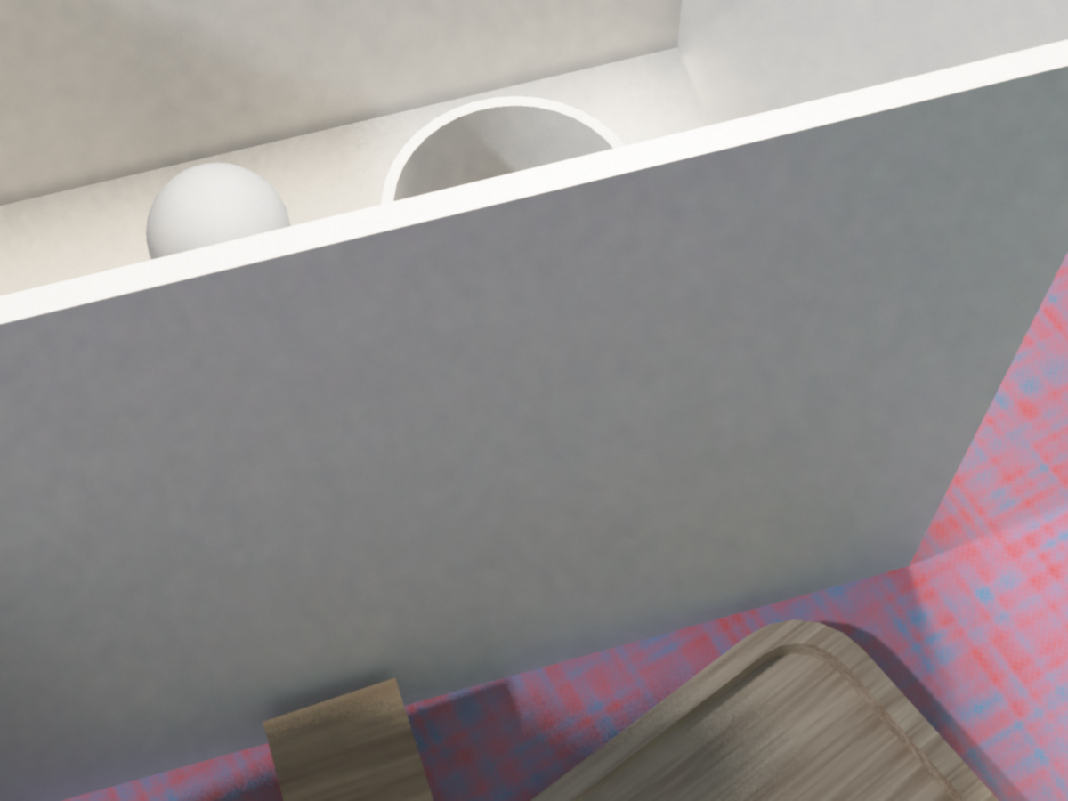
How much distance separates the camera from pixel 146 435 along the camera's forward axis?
264mm

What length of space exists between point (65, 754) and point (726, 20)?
276 mm

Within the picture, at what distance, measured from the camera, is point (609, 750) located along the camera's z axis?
40.6 centimetres

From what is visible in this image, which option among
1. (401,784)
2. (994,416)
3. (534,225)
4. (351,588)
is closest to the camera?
(534,225)

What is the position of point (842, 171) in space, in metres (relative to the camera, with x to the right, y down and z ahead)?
(0.050, -0.037, 0.253)

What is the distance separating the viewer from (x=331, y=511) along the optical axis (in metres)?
0.31

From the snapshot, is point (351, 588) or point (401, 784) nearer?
point (351, 588)

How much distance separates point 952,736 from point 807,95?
0.17 meters

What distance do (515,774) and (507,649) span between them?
35 millimetres

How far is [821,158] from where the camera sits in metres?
0.25

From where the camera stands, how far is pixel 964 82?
0.798 feet

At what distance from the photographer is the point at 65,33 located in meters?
0.45

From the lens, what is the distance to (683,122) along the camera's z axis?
1.679 feet

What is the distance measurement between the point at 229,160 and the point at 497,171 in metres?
0.11

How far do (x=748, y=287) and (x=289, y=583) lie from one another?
12.2cm

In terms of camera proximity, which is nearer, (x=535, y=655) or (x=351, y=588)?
(x=351, y=588)

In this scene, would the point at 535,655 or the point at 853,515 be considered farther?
the point at 535,655

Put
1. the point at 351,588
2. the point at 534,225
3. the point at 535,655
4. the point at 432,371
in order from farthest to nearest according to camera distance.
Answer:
1. the point at 535,655
2. the point at 351,588
3. the point at 432,371
4. the point at 534,225

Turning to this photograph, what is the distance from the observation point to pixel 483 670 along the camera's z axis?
0.42 meters

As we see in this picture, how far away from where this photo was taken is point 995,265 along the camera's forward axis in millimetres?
296

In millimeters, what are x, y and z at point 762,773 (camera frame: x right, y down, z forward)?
(60, 98, 411)

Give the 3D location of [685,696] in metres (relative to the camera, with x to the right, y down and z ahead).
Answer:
(0.040, 0.078, 0.412)

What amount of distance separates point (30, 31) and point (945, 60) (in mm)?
259
